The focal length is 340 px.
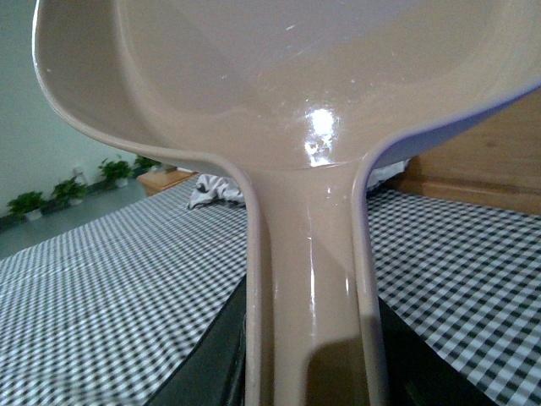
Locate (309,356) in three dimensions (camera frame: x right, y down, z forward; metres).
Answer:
(0.009, 0.033, 0.075)

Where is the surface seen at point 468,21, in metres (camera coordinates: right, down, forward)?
(0.093, -0.087, 0.156)

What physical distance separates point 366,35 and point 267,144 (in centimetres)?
7.2

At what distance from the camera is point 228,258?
756 millimetres

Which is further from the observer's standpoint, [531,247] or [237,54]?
[531,247]

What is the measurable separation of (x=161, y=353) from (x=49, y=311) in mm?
384

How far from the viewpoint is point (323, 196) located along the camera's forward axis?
98 millimetres

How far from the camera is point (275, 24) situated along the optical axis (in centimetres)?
17.0

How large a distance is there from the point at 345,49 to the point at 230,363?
0.15 m

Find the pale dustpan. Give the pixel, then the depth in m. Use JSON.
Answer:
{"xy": [296, 76], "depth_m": 0.164}

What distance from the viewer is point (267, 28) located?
171 millimetres

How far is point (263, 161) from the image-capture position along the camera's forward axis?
5.94 inches

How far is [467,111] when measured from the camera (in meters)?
0.08

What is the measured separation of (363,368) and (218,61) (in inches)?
6.35

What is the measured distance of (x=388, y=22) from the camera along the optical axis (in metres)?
0.16

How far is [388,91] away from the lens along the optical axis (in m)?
0.15

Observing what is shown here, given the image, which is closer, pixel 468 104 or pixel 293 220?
pixel 293 220

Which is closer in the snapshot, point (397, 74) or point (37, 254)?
point (397, 74)
